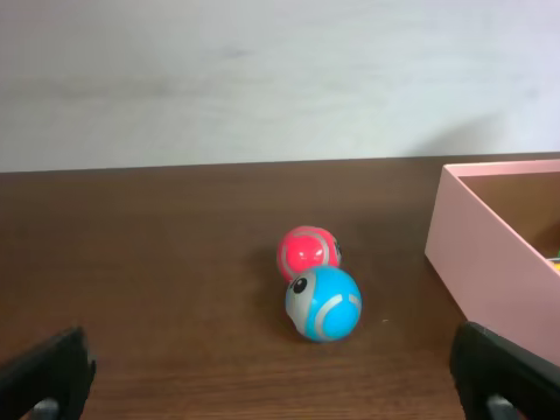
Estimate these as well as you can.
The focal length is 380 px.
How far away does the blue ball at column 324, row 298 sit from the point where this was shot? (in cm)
27.6 centimeters
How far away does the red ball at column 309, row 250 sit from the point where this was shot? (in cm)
32.9 centimeters
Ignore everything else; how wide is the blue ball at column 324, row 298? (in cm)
5.6 centimeters
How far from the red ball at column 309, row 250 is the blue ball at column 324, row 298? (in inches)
2.4 inches
